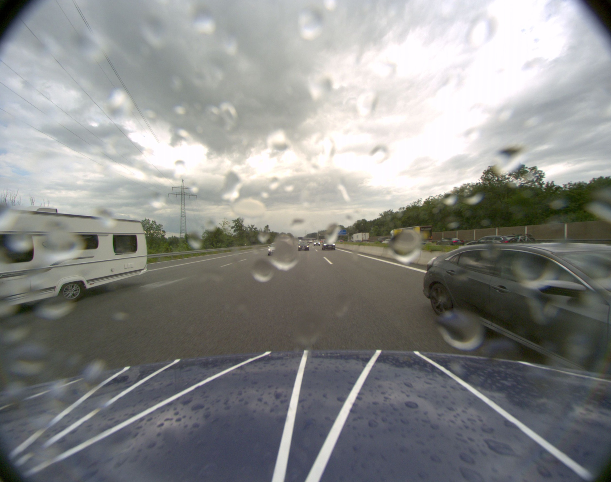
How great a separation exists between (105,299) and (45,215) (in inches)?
114

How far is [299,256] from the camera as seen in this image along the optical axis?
73.7 feet

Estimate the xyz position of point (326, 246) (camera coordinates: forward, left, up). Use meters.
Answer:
(35.73, -3.30, -0.51)

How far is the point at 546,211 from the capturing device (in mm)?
34764

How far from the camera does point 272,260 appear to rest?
18.6 m

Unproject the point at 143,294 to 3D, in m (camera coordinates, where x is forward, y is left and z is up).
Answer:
(7.42, 5.64, -1.75)

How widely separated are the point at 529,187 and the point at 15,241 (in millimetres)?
54282

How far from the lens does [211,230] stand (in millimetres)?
45152

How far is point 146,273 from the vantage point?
28.7 ft

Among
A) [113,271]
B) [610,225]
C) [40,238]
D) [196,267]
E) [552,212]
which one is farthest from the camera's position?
[552,212]

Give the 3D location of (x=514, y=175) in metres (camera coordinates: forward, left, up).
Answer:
(44.12, -42.80, 13.95)

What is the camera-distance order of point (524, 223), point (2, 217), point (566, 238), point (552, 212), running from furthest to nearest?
point (524, 223)
point (552, 212)
point (566, 238)
point (2, 217)

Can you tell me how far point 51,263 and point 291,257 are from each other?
55.3ft

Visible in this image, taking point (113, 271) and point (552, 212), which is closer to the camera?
point (113, 271)

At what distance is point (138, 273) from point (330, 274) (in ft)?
26.3

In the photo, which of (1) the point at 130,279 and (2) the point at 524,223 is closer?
(1) the point at 130,279

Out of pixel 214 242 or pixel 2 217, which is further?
pixel 214 242

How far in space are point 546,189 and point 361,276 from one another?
4566 cm

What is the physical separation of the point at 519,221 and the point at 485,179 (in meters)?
11.1

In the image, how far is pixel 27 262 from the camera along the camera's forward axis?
512 centimetres

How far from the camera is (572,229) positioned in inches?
1081

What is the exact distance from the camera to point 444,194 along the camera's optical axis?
61.4 meters

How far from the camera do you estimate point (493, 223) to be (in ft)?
149
